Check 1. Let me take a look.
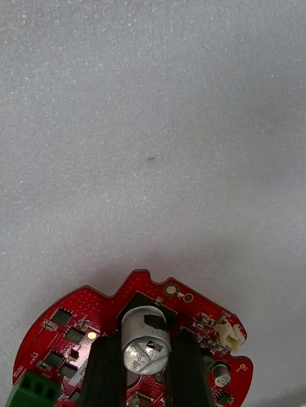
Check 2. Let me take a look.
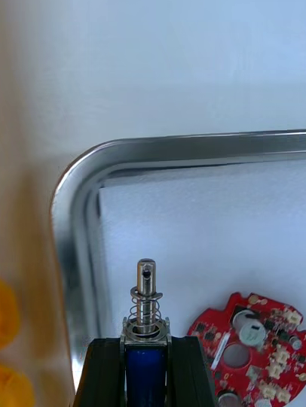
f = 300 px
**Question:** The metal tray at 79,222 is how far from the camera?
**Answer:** around 15.2 cm

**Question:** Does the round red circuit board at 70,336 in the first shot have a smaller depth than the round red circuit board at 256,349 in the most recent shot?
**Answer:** yes

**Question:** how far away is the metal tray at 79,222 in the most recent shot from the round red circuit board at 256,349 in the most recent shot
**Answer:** around 14.8 cm

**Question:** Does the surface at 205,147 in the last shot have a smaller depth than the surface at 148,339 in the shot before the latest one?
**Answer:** no

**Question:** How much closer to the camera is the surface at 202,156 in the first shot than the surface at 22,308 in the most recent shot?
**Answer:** 7.3 cm

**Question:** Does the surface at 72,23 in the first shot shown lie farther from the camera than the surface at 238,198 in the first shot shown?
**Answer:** no

